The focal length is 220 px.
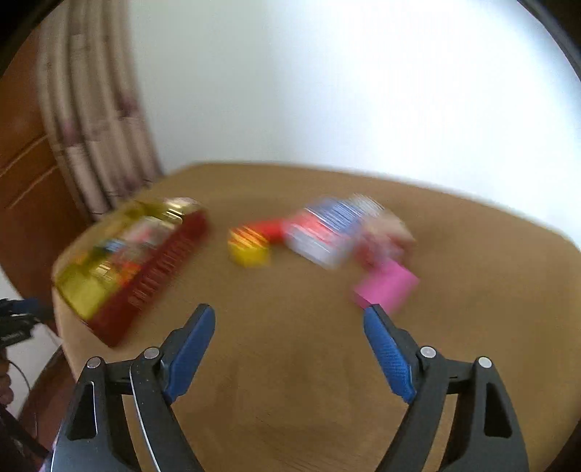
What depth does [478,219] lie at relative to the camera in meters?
0.26

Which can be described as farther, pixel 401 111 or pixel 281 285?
pixel 401 111

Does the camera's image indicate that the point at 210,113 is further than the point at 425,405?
Yes

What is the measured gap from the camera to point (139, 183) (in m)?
0.79

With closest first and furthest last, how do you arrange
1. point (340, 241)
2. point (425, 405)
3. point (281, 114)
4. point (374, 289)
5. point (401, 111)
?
point (425, 405) < point (374, 289) < point (340, 241) < point (401, 111) < point (281, 114)

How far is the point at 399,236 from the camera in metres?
0.20

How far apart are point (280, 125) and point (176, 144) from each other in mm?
470

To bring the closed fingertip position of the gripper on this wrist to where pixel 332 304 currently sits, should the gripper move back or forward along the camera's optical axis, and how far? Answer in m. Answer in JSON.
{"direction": "forward", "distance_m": 0.065}

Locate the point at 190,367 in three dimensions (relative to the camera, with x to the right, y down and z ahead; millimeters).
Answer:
(-36, 46, 67)

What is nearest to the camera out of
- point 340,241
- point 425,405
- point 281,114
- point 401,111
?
point 425,405

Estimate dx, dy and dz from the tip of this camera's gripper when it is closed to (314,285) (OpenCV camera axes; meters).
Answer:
(0.023, 0.005, 0.085)

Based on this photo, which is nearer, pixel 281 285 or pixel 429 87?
pixel 281 285

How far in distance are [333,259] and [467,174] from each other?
358mm

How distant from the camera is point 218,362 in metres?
0.16

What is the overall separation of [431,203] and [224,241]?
0.33 meters

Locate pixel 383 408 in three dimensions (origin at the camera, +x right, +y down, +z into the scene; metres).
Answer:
(0.065, 0.115, 0.113)

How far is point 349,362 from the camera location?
148 mm

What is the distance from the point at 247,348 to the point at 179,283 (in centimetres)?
12.4

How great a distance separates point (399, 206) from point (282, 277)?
21.9 centimetres

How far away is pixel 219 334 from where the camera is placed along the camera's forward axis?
18.0 centimetres

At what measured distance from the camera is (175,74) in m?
0.51

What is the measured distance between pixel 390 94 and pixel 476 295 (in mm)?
374

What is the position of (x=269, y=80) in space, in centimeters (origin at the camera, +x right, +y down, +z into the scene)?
(-4.6, -37.8, 41.7)

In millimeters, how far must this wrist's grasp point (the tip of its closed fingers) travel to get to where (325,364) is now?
64

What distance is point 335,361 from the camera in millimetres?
151

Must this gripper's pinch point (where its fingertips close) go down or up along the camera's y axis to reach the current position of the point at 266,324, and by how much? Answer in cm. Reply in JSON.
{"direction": "down", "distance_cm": 3.4}

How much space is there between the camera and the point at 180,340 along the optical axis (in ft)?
0.23
